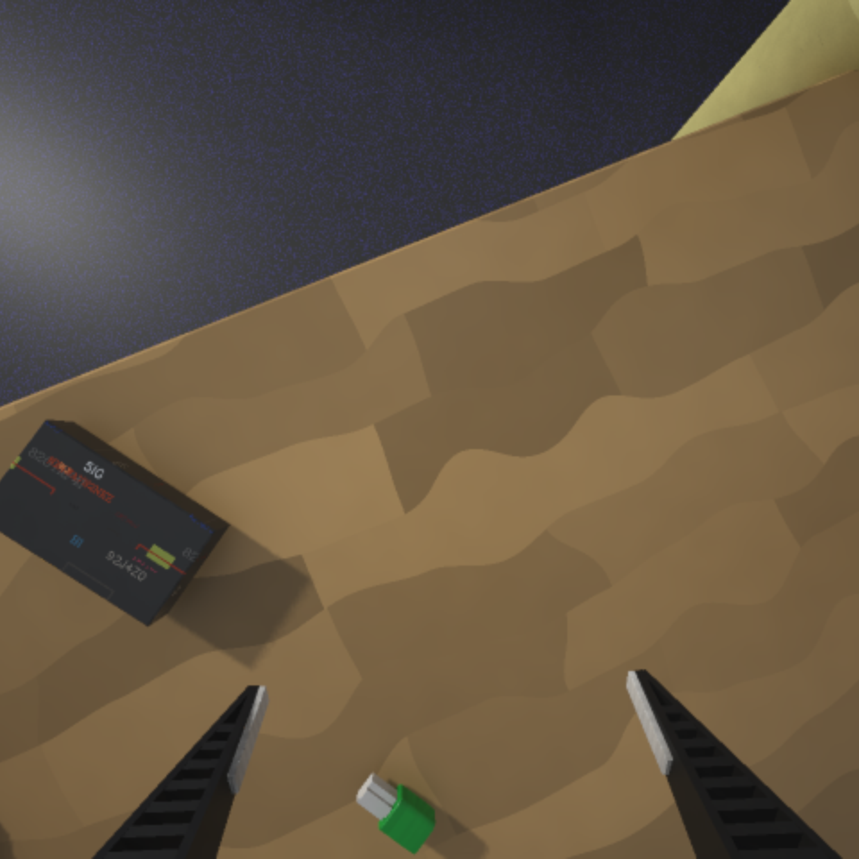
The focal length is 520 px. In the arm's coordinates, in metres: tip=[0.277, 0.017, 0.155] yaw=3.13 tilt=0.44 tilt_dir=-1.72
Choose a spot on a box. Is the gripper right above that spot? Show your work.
Box: pixel (102, 519)
Spot straight below the gripper: (429, 580)
Offset right in the picture ≈ -0.142 m
Offset up in the picture ≈ 0.039 m
Picture right, in the arm's axes = (cos(yaw), sin(yaw)) = (cos(3.13), sin(3.13)) = (-1.000, 0.012)
Picture up, in the arm's axes = (-sin(yaw), cos(yaw)) = (-0.012, -1.000)
Move = offset right * picture right + offset up * picture up = -0.142 * (-1.000, 0.012) + 0.039 * (-0.012, -1.000) = (0.142, -0.041) m
New position = tip + move = (0.277, 0.017) + (0.142, -0.041) = (0.419, -0.024) m
Length of the move = sqrt(0.142^2 + (-0.041)^2) = 0.148 m
Lined up (within 0.02 m)? 0.148 >= 0.02, so no
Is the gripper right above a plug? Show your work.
Plug: pixel (398, 813)
Spot straight below the gripper: (429, 580)
Offset right in the picture ≈ -0.018 m
Offset up in the picture ≈ -0.101 m
Picture right, in the arm's axes = (cos(yaw), sin(yaw)) = (cos(3.13), sin(3.13)) = (-1.000, 0.012)
Picture up, in the arm's axes = (-sin(yaw), cos(yaw)) = (-0.012, -1.000)
Move = offset right * picture right + offset up * picture up = -0.018 * (-1.000, 0.012) + (-0.101) * (-0.012, -1.000) = (0.019, 0.101) m
New position = tip + move = (0.277, 0.017) + (0.019, 0.101) = (0.296, 0.118) m
Length of the move = sqrt(0.019^2 + 0.101^2) = 0.103 m
Lined up (within 0.02 m)? 0.103 >= 0.02, so no
